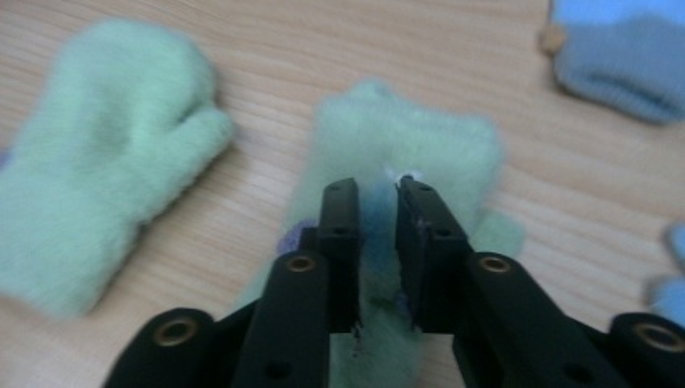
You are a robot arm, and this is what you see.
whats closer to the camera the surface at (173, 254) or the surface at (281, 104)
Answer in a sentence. From the camera's viewpoint, the closer of the surface at (173, 254) and the surface at (281, 104) is the surface at (173, 254).
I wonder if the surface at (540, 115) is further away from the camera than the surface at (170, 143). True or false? true
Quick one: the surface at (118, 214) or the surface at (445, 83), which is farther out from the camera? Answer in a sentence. Looking at the surface at (445, 83) and the surface at (118, 214), the one further back is the surface at (445, 83).
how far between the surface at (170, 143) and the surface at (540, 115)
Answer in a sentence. The distance separating the surface at (170, 143) and the surface at (540, 115) is roughly 6.3in.
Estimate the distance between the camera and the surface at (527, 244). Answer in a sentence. The camera's distance to the surface at (527, 244) comes out to 5.2in.
